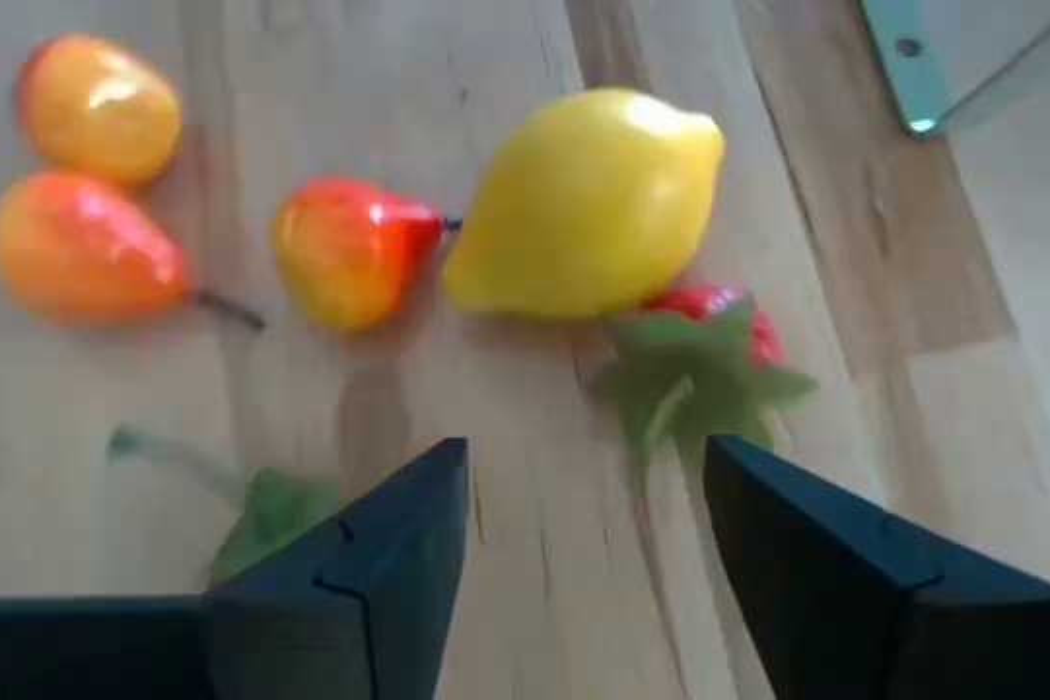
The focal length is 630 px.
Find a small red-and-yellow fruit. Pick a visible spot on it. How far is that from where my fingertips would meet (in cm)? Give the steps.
Where the fingertips would meet: at (598, 456), depth ≈ 10.9 cm
Small red-and-yellow fruit: at (352, 255), depth ≈ 12.3 cm
Ahead = object depth − fingertip depth = 12.3 − 10.9 = 1.4 cm
Right of the fingertips ≈ -4.7 cm
Down from the fingertips ≈ -3.7 cm
Distance = √(ahead² + right² + down²) = √(1.4² + (-4.7)² + (-3.7)²) = 6.1 cm
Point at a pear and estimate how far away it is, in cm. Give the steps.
Pixel: (88, 255)
Edges: (90, 177), (90, 325)
Apparent size = 325 − 177 = 148 px
Actual size ≈ 3.0 cm
Depth = focal length × actual size ÷ apparent size = 630 × 3.0 ÷ 148 = 12.8 cm
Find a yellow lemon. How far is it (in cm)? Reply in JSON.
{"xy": [584, 203], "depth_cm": 11.5}
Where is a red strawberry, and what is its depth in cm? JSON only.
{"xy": [704, 337], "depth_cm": 12.7}
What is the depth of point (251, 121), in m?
0.155
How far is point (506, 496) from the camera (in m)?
0.138
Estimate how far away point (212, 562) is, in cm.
13.3
